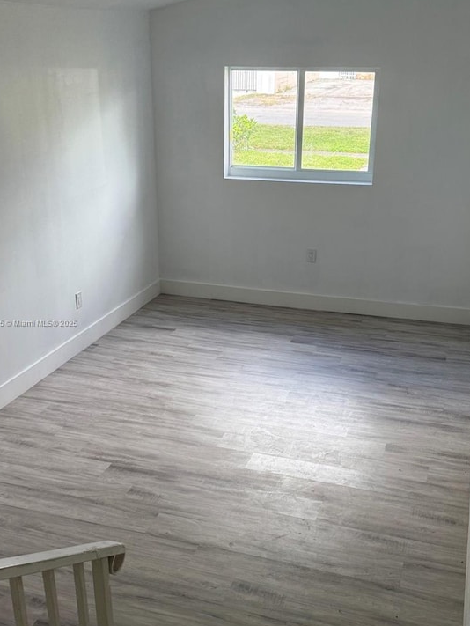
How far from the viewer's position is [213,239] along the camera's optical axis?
5467 mm

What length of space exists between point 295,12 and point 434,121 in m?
1.26

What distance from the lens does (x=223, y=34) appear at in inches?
192

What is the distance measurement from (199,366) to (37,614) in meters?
2.15

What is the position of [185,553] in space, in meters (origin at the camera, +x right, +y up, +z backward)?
(-0.20, -0.98, -2.65)

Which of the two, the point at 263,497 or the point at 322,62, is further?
the point at 322,62

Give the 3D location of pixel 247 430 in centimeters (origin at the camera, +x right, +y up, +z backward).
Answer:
(7, -64, -355)

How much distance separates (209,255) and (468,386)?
243 cm

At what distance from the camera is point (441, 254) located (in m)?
4.92

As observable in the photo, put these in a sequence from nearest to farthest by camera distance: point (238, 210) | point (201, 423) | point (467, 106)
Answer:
point (201, 423), point (467, 106), point (238, 210)

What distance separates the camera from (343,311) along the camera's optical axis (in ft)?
17.4

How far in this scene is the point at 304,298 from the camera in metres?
5.38

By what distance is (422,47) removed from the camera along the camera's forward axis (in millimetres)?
4486

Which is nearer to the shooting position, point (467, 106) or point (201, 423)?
point (201, 423)

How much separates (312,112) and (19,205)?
2.35m

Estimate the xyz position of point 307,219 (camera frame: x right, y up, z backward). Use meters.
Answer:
(0.57, 0.74, -5.17)

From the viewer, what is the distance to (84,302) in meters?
4.57

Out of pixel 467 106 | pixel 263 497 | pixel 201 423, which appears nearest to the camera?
pixel 263 497

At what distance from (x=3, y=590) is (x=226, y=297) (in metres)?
3.43

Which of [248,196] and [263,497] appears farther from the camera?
[248,196]

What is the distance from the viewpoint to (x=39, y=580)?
2.55 meters

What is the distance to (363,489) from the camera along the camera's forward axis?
3.04 m

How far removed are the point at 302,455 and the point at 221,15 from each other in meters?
3.32
